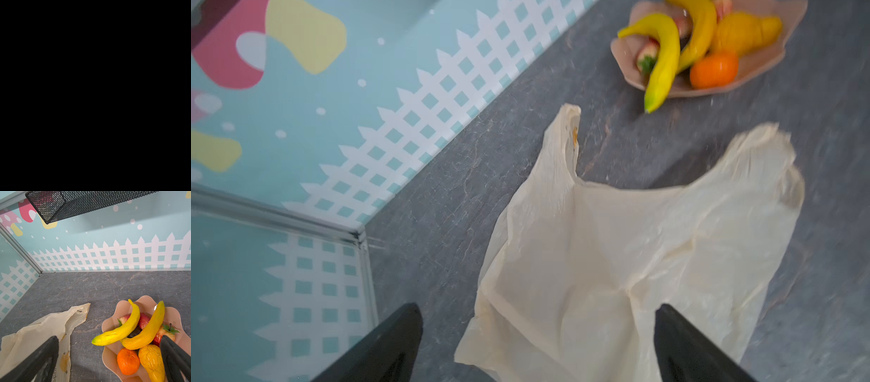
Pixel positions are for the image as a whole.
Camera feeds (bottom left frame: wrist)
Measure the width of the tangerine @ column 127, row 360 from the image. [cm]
About 5.7 cm.
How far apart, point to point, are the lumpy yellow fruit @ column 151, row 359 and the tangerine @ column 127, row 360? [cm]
6.0 cm
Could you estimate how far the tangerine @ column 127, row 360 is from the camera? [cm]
Somewhere near 27.9 cm.
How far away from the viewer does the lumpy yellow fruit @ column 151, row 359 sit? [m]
0.265 m or so.
